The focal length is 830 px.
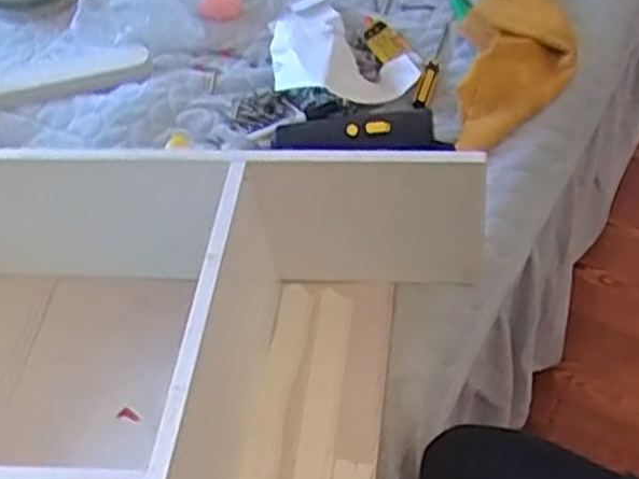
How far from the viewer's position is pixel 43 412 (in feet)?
2.373

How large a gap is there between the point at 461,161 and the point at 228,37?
454mm

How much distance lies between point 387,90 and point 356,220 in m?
0.238

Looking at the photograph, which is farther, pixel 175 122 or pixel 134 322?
pixel 175 122

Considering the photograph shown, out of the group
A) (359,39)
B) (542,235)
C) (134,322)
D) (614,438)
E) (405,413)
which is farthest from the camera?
(614,438)

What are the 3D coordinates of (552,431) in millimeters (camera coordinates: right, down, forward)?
(316, 260, 1086)

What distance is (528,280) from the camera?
848 mm

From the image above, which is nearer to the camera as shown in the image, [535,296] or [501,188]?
[501,188]

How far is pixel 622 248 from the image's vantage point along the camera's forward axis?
1238 millimetres

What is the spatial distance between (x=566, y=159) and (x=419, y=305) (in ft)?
0.835

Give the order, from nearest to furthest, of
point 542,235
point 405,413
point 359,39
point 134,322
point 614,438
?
point 405,413 < point 134,322 < point 542,235 < point 359,39 < point 614,438

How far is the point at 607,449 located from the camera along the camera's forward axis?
105.9 cm

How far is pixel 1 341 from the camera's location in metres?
0.742

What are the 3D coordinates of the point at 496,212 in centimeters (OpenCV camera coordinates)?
(16.5, -2.6, 77.0)

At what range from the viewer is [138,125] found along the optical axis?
89.7 centimetres

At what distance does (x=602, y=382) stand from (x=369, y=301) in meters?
0.542

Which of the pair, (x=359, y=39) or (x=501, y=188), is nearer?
(x=501, y=188)

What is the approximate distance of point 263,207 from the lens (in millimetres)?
694

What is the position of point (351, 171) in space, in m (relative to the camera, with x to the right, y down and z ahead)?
(0.026, -0.052, 0.653)

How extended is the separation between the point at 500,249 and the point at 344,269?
151 millimetres

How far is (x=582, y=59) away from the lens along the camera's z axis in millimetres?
862

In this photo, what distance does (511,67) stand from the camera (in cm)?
85.4

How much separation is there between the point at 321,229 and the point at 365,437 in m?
0.178
